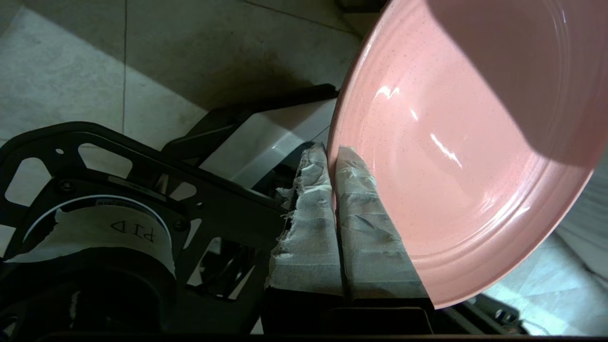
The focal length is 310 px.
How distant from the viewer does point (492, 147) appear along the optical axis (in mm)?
199

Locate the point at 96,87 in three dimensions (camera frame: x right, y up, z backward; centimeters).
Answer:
(-38.4, 16.4, -56.0)

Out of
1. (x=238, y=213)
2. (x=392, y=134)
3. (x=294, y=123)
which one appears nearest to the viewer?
(x=392, y=134)

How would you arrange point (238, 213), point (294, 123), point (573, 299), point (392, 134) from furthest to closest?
point (573, 299) > point (294, 123) > point (238, 213) > point (392, 134)

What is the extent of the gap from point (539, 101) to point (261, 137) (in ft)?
1.133

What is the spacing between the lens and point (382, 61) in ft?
0.476

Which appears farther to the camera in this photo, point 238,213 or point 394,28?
point 238,213

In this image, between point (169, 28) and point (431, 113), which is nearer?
point (431, 113)

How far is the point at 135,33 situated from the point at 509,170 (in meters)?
0.612

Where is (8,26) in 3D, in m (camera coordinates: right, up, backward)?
(-0.459, 0.232, -0.472)

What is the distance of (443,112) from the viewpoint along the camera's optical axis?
0.592 ft

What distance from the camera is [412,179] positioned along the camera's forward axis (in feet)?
0.609

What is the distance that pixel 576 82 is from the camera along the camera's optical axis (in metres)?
0.183

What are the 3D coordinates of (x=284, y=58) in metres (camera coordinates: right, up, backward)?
(-0.045, 0.253, -0.662)

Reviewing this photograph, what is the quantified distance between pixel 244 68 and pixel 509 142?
54.9 centimetres

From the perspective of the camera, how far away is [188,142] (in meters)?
0.450

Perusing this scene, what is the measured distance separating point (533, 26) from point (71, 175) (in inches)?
12.01

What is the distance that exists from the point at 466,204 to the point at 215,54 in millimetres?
559

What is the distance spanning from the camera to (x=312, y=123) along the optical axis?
47.7 cm

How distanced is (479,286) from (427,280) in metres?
0.034

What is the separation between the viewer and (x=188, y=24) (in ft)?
1.871

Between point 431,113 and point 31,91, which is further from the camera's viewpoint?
point 31,91

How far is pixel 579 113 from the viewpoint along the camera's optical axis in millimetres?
188
